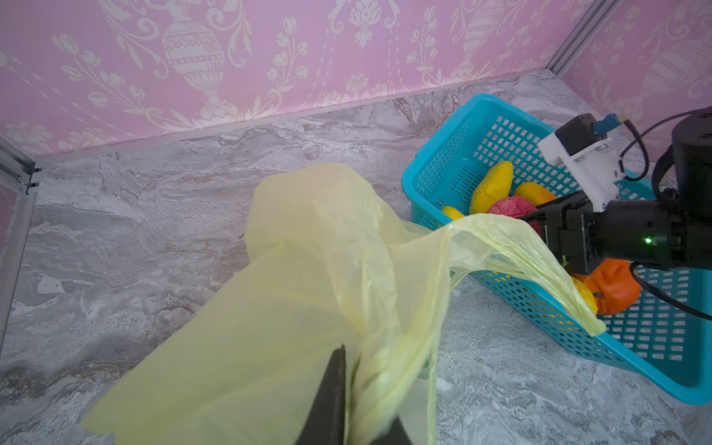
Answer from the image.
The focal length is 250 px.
How far back from the lens is the surface at (557, 159), in meters? 0.27 metres.
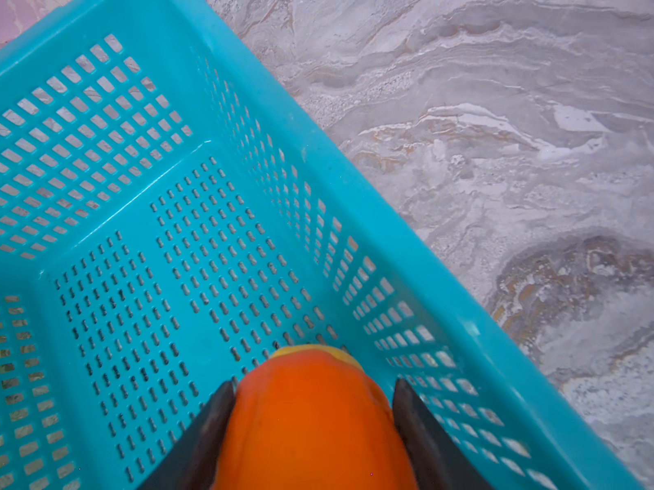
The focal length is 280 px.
How far back from the lens is the surface at (84, 123), in meters? 0.18 metres.
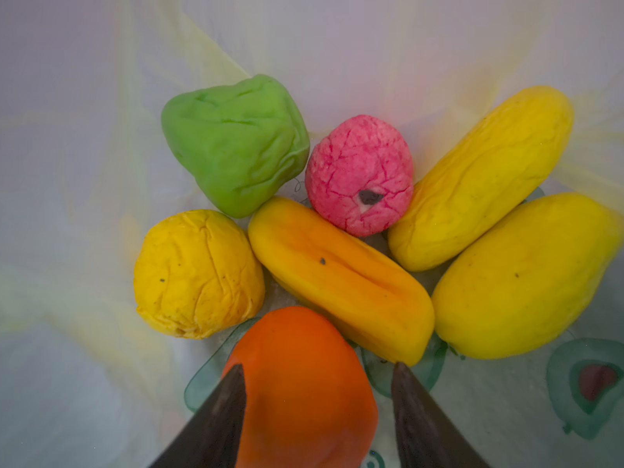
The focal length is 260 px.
How far back from the lens is the surface at (438, 21), in meters? 0.27 metres.
